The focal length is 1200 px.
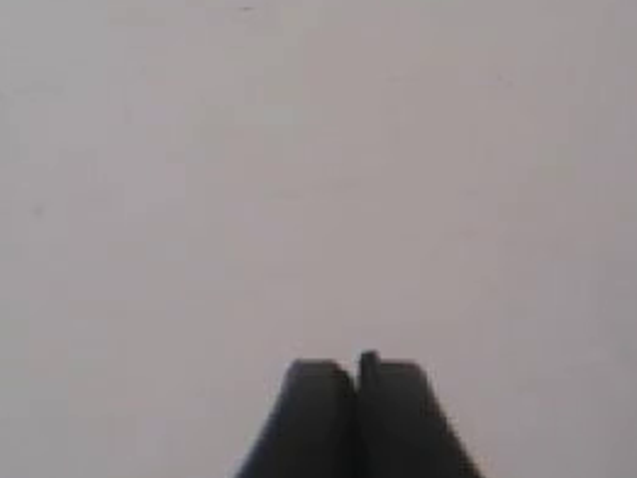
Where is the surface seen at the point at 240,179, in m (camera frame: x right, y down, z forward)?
(-0.018, -0.014, 0.280)

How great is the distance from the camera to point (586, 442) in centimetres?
23.0

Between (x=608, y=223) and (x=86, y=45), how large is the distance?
0.477 feet

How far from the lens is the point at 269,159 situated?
11.12 inches

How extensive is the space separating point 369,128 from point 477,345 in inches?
2.54

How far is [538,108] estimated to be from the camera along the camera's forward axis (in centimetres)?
28.0

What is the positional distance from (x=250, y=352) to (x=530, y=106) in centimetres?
8.9

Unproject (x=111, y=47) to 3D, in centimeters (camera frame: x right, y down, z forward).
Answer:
(-5.5, -5.1, 31.4)

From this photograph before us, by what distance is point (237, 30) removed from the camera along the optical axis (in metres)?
0.311

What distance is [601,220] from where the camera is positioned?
258mm

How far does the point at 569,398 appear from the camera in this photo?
236mm

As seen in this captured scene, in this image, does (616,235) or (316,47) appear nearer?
(616,235)

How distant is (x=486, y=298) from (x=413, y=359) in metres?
0.021

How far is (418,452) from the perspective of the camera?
97 millimetres

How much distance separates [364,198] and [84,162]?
0.071 m

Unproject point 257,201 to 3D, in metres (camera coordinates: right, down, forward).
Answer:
(-0.014, -0.009, 0.276)

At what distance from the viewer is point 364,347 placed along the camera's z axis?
0.249m

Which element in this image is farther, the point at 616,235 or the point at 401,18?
the point at 401,18

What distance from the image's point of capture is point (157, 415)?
24.7 cm

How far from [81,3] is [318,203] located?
0.335ft
